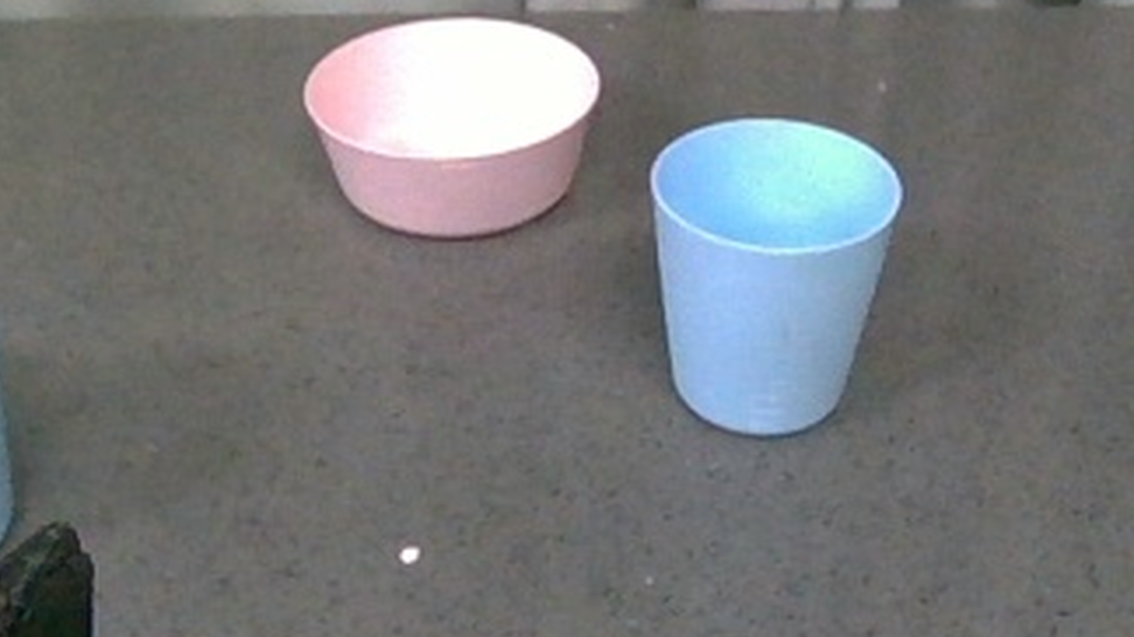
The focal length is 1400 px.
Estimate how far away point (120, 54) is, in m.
0.705
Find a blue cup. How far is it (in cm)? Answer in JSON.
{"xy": [775, 211], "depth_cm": 47.7}
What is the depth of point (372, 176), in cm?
54.9
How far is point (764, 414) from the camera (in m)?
0.450
